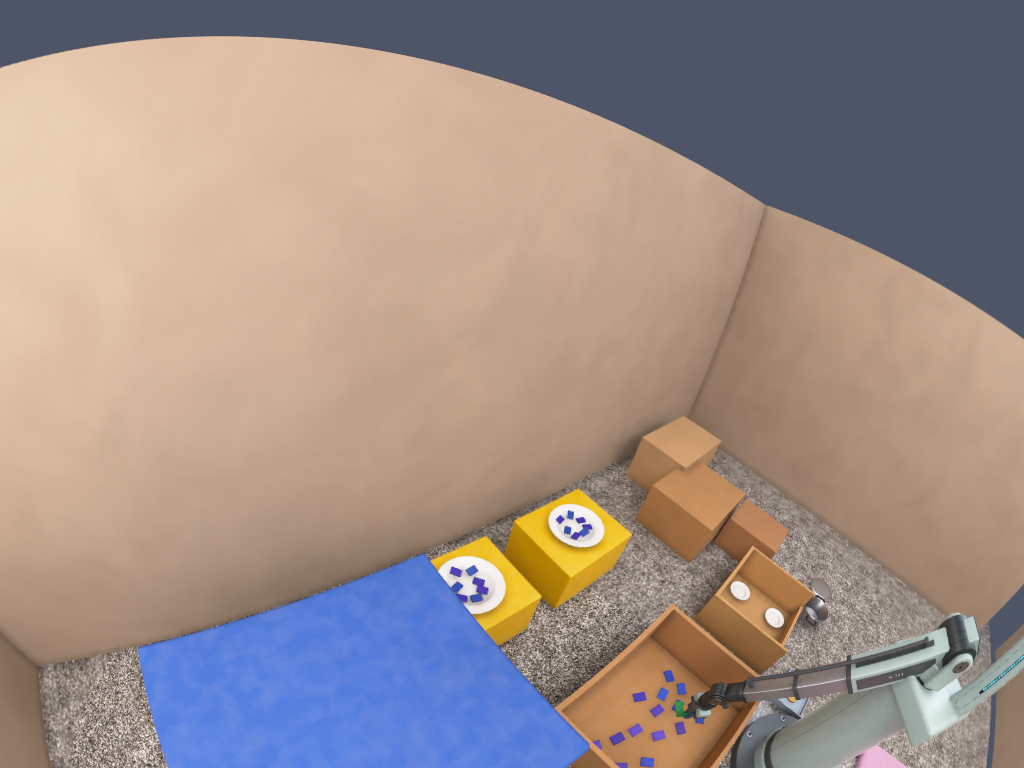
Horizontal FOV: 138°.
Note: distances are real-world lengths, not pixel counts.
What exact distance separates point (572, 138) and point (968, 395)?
2847mm

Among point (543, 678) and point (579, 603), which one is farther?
point (579, 603)

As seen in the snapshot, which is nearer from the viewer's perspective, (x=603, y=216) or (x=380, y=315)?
(x=380, y=315)

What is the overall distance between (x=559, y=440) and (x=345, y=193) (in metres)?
1.571

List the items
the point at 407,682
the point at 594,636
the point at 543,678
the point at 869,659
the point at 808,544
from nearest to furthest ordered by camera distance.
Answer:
the point at 407,682 → the point at 869,659 → the point at 543,678 → the point at 594,636 → the point at 808,544

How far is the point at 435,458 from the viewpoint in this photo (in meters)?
1.590

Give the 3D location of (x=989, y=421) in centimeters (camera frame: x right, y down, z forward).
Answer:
(302.5, 23.8, 143.8)

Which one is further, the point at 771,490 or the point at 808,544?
the point at 771,490

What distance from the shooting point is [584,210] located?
143.6 cm

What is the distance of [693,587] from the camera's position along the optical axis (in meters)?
1.905

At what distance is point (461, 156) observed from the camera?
1.040 meters

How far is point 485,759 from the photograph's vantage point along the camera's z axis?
535mm

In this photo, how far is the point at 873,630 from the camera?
5.266ft

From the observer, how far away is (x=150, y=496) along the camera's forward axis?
2.871 ft

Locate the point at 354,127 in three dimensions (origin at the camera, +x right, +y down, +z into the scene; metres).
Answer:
(-0.370, -0.602, 0.823)

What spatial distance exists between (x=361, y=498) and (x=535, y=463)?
929mm

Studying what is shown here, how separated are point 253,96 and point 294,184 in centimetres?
23.7

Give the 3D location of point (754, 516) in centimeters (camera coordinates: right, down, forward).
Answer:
(143.0, 78.2, 214.0)

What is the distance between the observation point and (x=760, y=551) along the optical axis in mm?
1968

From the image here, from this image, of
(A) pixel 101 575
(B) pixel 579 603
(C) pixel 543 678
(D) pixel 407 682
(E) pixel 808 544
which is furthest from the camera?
(E) pixel 808 544

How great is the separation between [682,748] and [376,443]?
1.671 m

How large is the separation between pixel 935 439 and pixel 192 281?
3699mm

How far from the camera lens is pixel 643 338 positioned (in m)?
2.174
